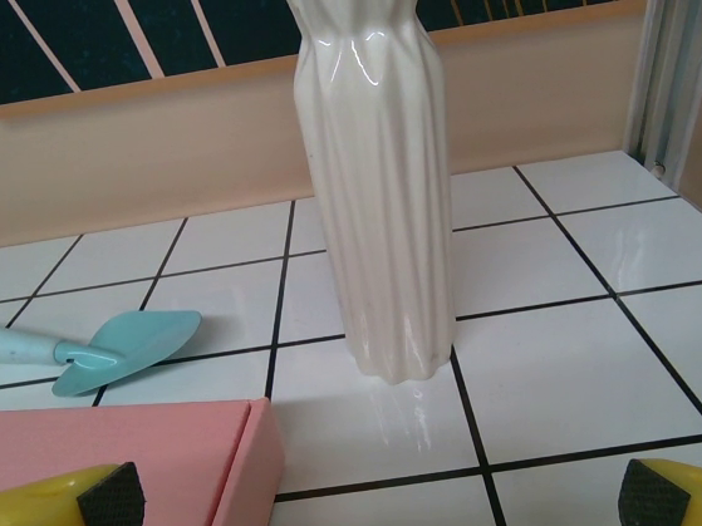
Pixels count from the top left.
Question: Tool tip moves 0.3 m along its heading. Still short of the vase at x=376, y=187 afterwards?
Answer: No.

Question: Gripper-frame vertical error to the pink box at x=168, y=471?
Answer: Go 6.0 cm down.

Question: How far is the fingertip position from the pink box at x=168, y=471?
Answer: I'd put it at 11.5 cm.

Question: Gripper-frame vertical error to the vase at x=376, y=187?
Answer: The gripper should go 2.9 cm up.

